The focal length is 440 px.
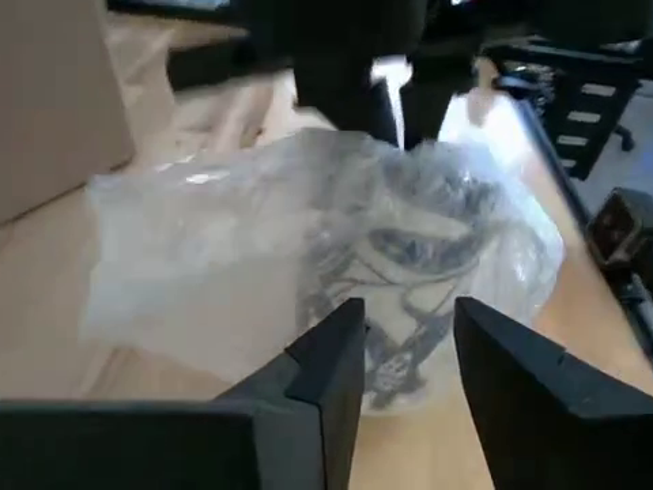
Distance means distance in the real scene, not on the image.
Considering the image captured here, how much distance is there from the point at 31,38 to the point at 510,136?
0.422 m

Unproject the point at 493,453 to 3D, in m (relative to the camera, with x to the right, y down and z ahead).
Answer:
(0.031, 0.039, 0.079)

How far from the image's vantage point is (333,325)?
0.090 metres

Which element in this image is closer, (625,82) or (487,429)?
(487,429)

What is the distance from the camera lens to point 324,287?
0.178 meters

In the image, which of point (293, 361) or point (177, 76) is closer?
point (293, 361)

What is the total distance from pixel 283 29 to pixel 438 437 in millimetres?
195

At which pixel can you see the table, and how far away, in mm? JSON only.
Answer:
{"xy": [197, 374], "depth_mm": 237}

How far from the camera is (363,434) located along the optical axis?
216mm

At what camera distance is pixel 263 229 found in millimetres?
189

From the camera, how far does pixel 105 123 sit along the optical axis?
0.341 m

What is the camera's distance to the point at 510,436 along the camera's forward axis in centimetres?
6.9

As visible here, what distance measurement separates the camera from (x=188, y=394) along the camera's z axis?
23.0cm

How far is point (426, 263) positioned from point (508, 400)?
3.92 inches

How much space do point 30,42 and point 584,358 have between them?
15.06 inches

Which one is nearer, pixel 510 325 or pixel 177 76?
pixel 510 325

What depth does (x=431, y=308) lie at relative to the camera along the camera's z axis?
168 mm

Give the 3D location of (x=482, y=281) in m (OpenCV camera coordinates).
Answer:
(0.061, 0.014, 0.169)
